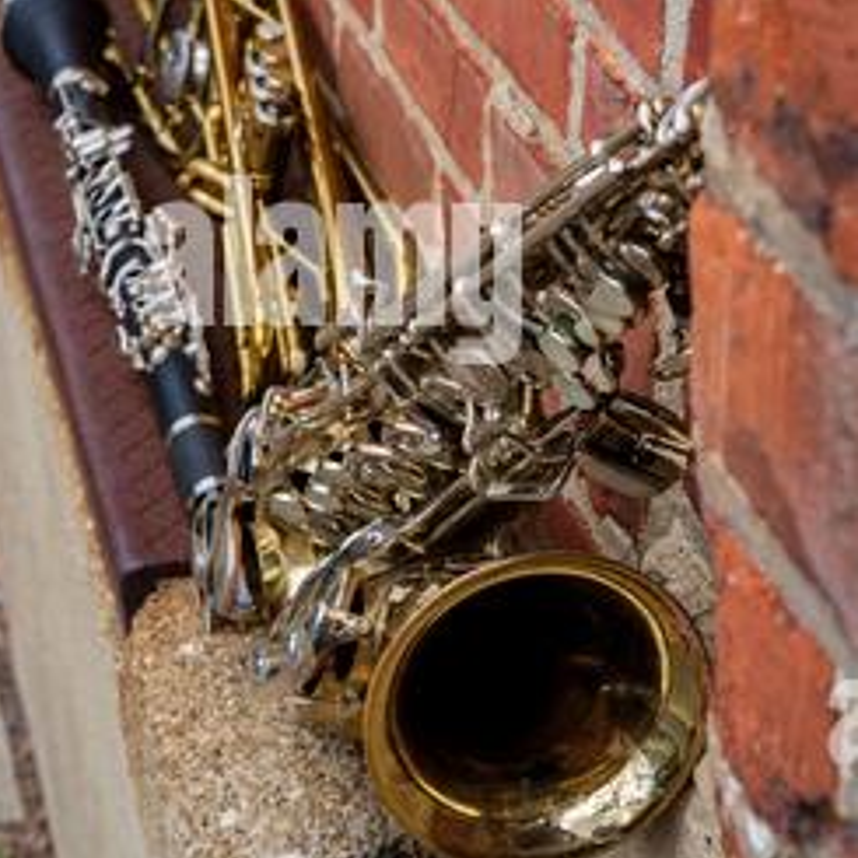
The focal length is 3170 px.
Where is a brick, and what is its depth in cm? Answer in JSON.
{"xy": [772, 698], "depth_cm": 81.0}
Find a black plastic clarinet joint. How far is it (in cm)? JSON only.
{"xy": [187, 429], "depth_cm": 115.2}
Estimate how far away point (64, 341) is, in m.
1.255
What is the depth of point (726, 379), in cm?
79.6
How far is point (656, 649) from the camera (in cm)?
92.9
